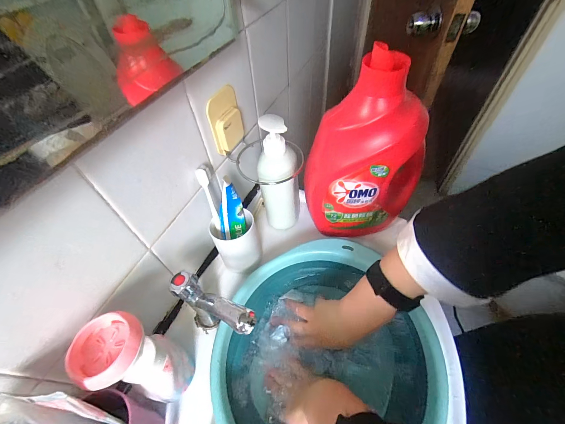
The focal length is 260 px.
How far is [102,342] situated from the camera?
25.6cm

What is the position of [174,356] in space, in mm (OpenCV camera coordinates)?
(-136, 183, 327)

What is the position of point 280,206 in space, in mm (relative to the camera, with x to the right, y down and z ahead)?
(-3, -11, 508)

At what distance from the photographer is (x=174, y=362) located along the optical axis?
1.054 ft

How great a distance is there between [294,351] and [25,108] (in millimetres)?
422

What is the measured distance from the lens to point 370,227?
47.2 centimetres

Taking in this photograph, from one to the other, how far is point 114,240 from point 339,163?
0.292m

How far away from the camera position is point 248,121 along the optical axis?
47.7cm

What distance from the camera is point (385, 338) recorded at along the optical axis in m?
0.389

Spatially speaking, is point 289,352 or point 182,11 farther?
point 289,352

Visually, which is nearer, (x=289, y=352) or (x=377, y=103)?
(x=377, y=103)

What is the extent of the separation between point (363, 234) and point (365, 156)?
0.658 ft

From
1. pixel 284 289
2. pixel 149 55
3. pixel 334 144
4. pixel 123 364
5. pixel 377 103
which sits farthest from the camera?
pixel 284 289

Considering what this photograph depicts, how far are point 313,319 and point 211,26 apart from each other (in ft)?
1.357

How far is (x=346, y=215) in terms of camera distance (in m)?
0.438

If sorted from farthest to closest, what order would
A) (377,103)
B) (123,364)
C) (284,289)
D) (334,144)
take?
(284,289) → (334,144) → (377,103) → (123,364)

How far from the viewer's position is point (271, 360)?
0.407 meters

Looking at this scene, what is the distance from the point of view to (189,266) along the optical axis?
0.428 metres

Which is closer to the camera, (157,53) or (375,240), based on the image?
(157,53)

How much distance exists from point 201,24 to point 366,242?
414mm

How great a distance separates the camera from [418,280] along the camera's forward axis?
10.67 inches

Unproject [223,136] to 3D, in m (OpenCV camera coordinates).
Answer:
(-0.090, -0.115, 0.394)

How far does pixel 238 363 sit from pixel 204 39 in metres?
0.427
